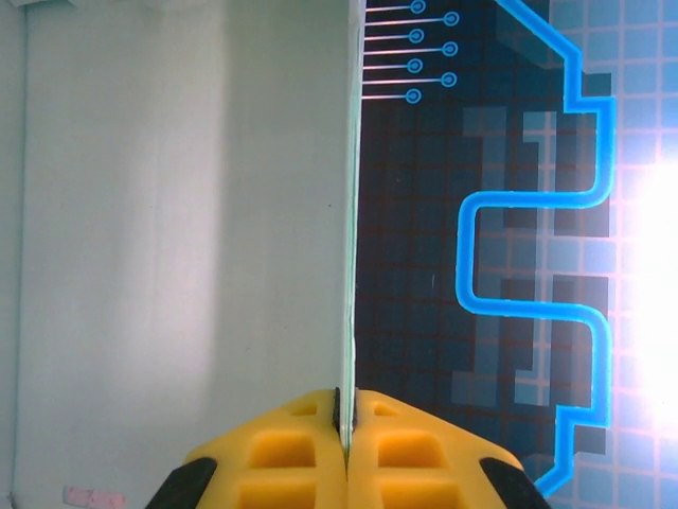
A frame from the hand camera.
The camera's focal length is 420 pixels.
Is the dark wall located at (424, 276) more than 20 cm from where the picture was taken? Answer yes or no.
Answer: yes
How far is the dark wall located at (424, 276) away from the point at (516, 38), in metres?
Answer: 0.284
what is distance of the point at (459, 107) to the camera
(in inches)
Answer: 18.2
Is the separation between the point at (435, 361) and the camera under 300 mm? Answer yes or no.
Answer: no
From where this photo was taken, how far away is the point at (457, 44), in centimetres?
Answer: 47.0
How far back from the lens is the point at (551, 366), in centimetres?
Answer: 42.0
